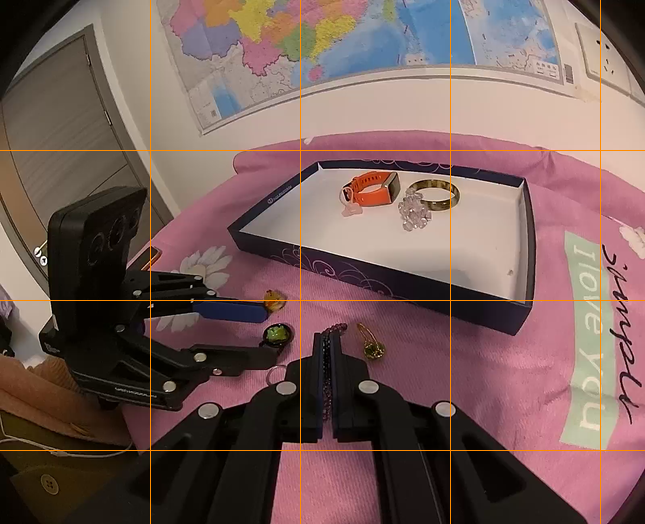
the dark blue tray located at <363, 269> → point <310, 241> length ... 8.7 centimeters
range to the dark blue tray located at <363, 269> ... 16.5 centimeters
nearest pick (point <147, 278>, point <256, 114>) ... point <147, 278>
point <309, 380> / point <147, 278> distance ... 15.3 centimeters
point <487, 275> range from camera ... 15.4 centimeters
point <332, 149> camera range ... 40.0 centimeters
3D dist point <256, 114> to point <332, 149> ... 22.3 centimeters
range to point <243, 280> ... 23.5 centimeters
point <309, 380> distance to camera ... 8.5 centimeters
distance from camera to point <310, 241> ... 23.6 centimeters
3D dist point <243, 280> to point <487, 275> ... 21.6 centimeters
